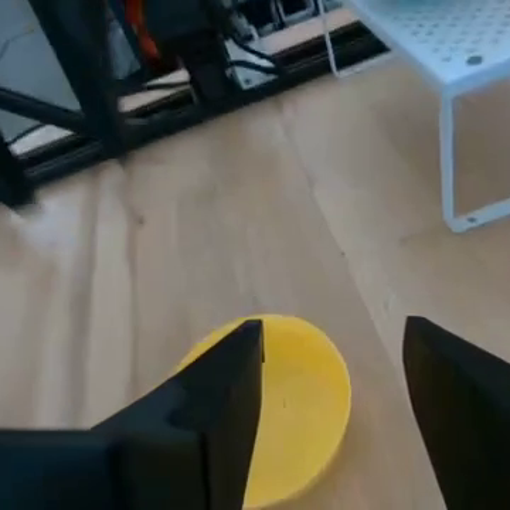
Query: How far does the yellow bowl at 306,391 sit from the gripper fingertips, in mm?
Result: 217 millimetres.
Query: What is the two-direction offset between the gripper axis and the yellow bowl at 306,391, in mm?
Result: Right by 3 millimetres, then down by 140 millimetres.
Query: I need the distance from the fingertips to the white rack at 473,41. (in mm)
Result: 265 millimetres.
